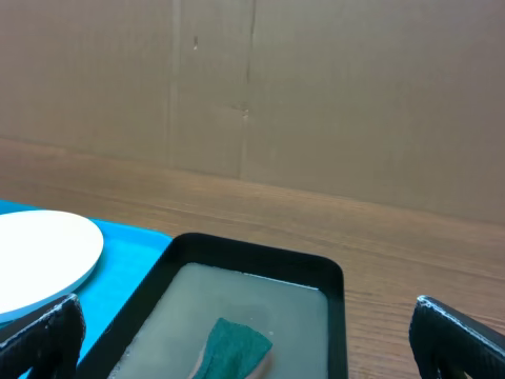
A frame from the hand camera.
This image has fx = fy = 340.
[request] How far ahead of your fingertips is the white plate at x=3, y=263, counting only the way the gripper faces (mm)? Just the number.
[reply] 230
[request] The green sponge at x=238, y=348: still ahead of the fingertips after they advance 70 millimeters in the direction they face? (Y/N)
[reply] Y
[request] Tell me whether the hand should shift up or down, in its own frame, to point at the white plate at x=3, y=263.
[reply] down
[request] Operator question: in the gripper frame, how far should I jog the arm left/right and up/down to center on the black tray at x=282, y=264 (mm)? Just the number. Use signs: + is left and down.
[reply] [-40, +166]
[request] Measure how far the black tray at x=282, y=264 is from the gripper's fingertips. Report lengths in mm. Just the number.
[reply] 296
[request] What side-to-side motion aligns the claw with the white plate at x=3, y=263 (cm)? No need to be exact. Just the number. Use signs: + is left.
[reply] +27
